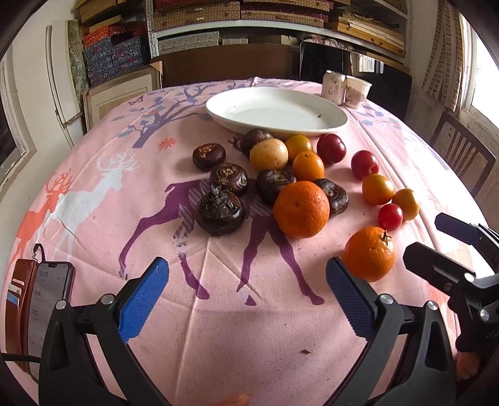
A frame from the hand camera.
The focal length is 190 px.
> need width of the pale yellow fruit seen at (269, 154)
4.1 cm.
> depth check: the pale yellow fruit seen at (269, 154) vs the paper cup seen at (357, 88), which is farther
The paper cup.
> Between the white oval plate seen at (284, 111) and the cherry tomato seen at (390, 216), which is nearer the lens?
The cherry tomato.
